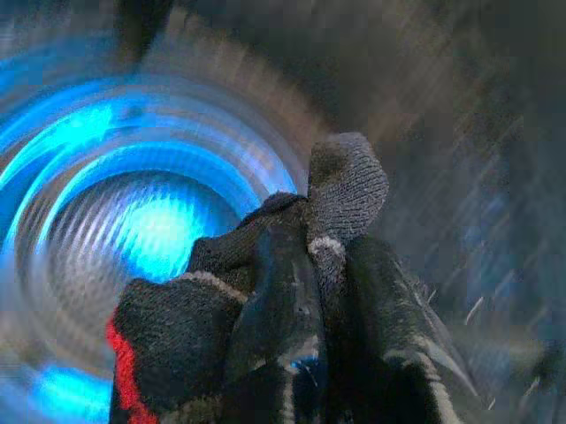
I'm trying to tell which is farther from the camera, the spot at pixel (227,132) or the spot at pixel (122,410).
The spot at pixel (227,132).
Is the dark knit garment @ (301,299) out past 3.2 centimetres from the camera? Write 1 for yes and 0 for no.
1
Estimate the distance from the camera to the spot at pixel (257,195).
59.6 centimetres.
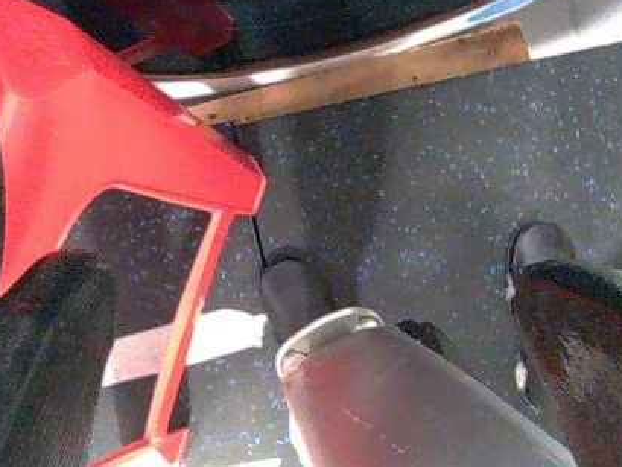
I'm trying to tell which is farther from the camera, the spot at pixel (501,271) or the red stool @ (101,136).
The spot at pixel (501,271).
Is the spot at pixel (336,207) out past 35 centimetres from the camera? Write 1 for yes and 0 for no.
1
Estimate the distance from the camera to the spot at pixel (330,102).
70.0 centimetres.
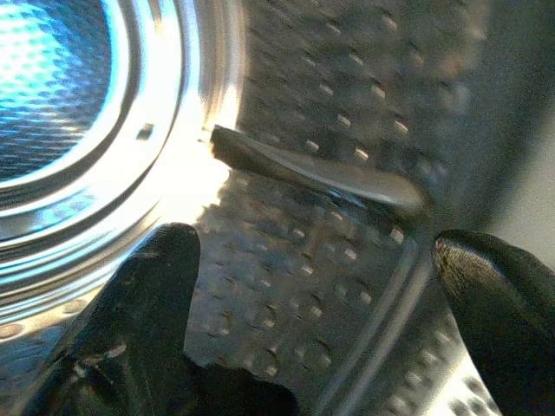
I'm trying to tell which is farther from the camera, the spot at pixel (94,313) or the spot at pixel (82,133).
The spot at pixel (82,133).
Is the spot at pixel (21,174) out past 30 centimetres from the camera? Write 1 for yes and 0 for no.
1
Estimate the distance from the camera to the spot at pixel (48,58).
41.4 centimetres.
